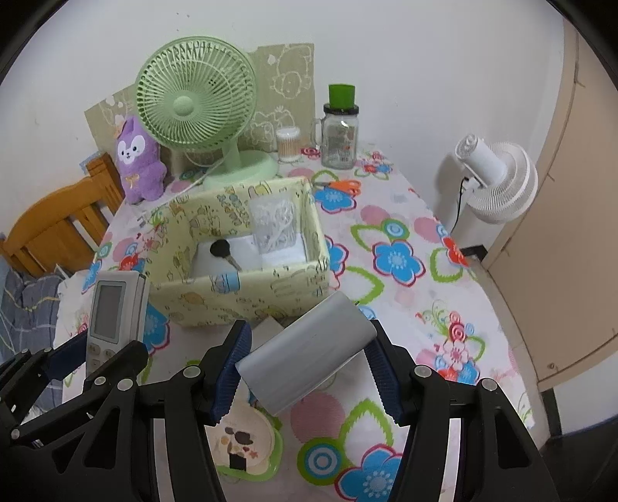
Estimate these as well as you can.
The point at (216,387) sits 6.8cm from the camera.
The additional distance from the camera to the point at (298,142), beyond the point at (345,87), is 13.9cm.
The estimated distance from the point at (180,84) to the point at (438,250) is 47.1cm.
As the crow flies, the point at (345,87) to the point at (360,144) is 23.5cm.
The camera is separated from the point at (360,144) by 57.7cm.
From where the picture was taken, the point at (438,250) is about 34.3cm away.
The camera sees the point at (476,341) at a depth of 24.6cm.
